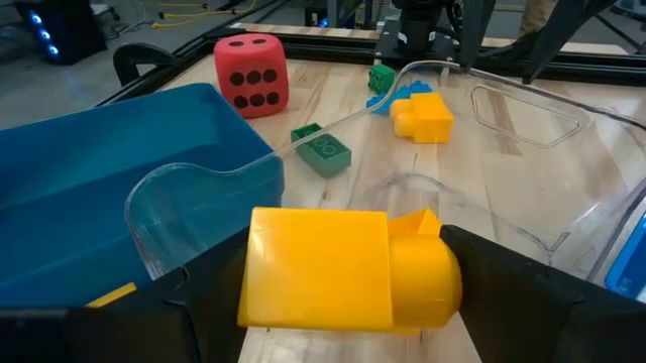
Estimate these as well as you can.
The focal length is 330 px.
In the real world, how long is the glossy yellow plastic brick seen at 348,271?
I'd guess 56mm.
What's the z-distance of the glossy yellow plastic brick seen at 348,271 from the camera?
About 80mm.
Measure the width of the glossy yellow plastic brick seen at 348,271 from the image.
That'd be about 29mm.
